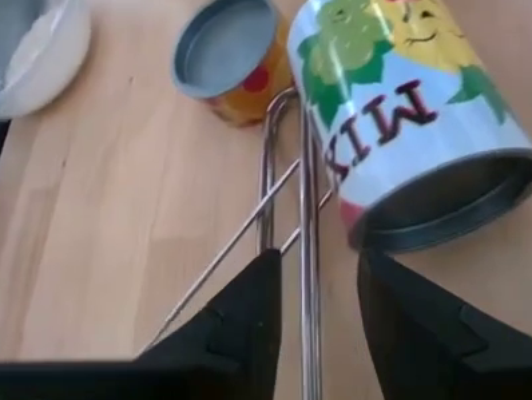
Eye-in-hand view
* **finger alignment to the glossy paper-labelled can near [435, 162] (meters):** 0.029 right and 0.024 up
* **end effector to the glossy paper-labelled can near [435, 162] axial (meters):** 0.015
